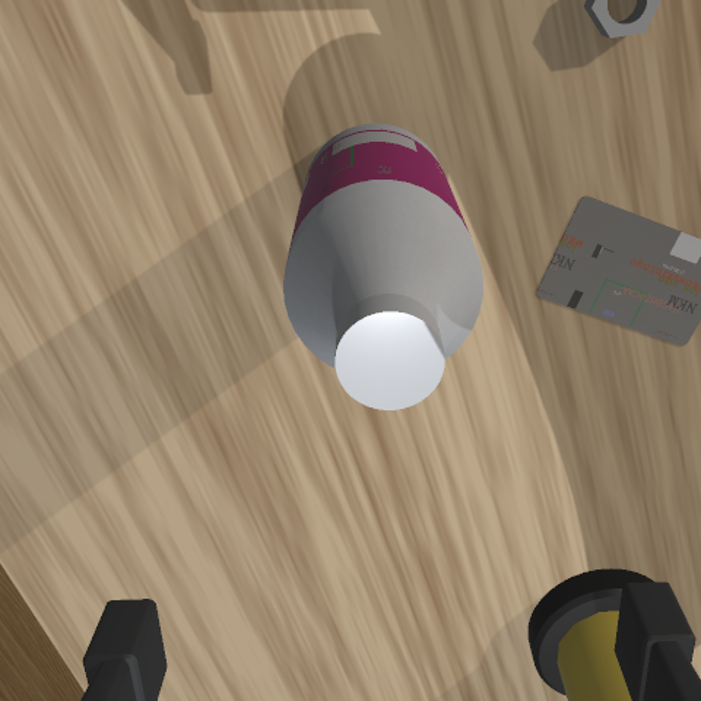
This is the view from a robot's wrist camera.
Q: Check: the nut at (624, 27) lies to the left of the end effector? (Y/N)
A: N
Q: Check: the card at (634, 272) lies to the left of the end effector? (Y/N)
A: N
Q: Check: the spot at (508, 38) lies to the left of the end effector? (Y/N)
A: N
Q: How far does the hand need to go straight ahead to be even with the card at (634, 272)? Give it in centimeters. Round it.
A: 26 centimeters ahead.
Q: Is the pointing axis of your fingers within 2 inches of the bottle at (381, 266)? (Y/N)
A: Y
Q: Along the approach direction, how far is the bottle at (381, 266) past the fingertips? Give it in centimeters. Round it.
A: 11 centimeters along the approach axis.
